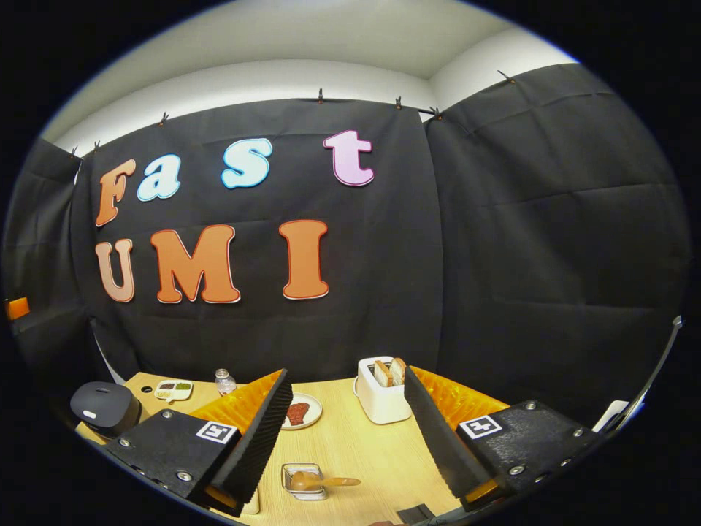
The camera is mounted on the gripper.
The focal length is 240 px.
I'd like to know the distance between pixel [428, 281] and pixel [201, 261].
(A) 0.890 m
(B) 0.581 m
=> A
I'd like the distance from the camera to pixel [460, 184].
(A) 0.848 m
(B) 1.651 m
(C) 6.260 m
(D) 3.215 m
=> A
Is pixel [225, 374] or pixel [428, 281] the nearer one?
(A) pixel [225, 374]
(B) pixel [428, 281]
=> A
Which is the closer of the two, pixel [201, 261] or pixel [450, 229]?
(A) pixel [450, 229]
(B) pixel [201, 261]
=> B
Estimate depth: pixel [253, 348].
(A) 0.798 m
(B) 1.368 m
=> A
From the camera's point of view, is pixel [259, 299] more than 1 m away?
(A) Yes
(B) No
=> B
